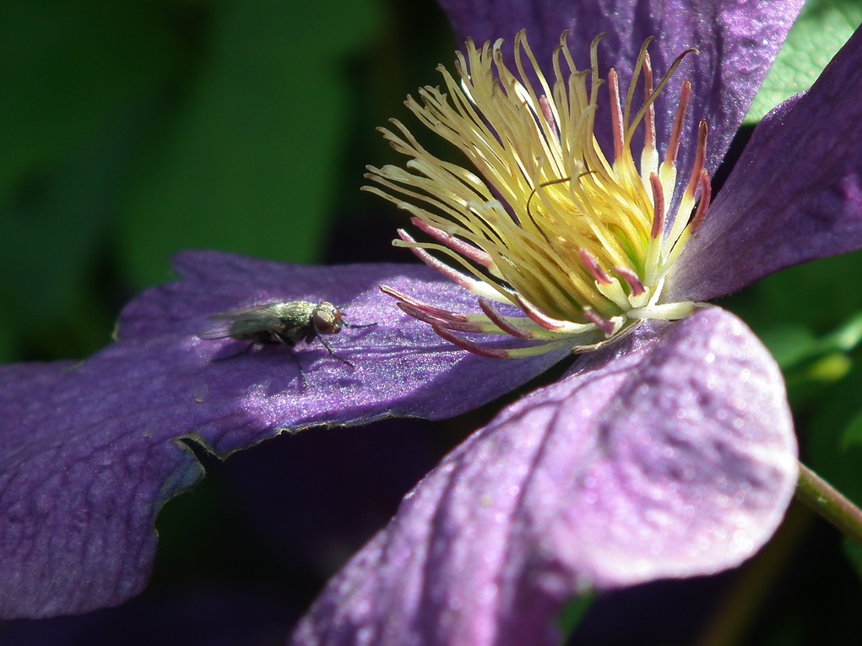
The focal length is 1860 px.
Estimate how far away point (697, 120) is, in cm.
8.5
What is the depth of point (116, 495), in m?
0.078
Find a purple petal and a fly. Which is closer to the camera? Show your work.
Purple petal: at (579, 495), depth ≈ 6.3 cm
Fly: at (280, 325), depth ≈ 8.4 cm
Compare the depths: 6.3 < 8.4
Answer: purple petal
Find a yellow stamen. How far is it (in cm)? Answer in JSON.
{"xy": [546, 200], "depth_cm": 8.2}
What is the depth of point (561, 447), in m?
0.066
